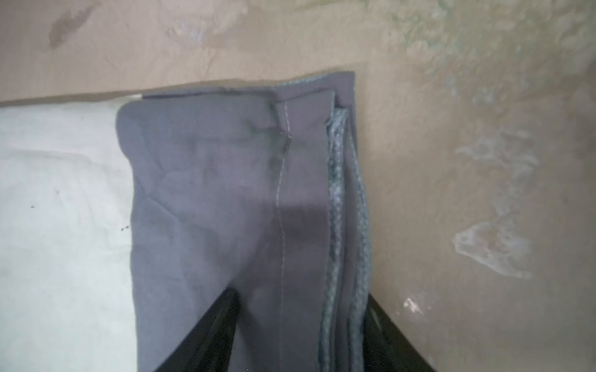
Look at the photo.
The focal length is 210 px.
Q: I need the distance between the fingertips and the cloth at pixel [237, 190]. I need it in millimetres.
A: roughly 55 mm
